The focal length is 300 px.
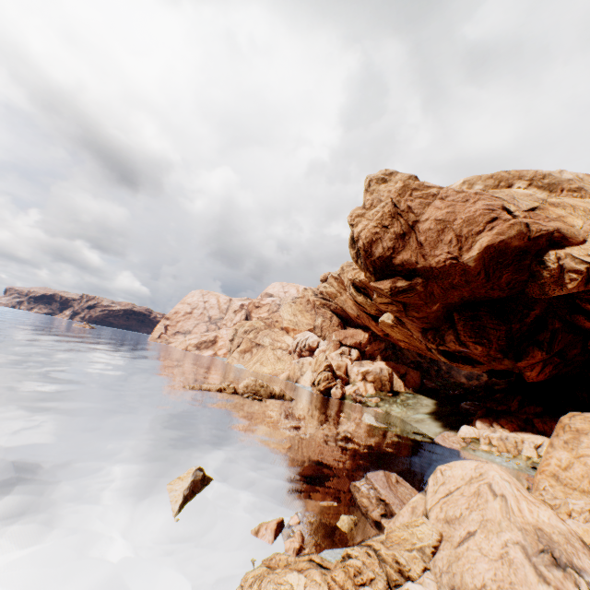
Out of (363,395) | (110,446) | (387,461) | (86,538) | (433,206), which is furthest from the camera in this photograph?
(363,395)

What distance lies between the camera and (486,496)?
23.6 feet

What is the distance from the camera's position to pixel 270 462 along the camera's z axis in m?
21.1

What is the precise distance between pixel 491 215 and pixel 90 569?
1583 inches

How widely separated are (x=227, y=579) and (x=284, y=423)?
22780 mm

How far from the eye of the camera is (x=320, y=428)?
110ft

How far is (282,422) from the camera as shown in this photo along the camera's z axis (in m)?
32.8

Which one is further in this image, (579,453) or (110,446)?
(110,446)

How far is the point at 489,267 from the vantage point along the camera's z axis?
32.6 meters

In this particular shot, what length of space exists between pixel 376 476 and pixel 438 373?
71.0m

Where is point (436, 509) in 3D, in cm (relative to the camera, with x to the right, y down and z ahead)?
(384, 581, 800)

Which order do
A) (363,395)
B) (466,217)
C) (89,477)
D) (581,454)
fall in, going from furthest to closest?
(363,395) → (466,217) → (89,477) → (581,454)

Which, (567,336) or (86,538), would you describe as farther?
(567,336)

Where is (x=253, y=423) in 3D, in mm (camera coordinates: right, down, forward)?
(-4178, 13099, 30047)

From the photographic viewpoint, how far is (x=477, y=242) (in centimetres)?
3178

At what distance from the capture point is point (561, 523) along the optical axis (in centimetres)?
663

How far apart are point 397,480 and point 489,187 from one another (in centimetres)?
4393

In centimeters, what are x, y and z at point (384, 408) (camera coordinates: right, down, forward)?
(1731, 2193, 5681)

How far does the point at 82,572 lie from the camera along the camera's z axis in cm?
929

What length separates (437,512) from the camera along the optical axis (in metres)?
7.91

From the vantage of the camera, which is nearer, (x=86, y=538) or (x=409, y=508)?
(x=409, y=508)

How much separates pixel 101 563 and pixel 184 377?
41.7 m

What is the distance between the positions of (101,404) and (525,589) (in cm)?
3048
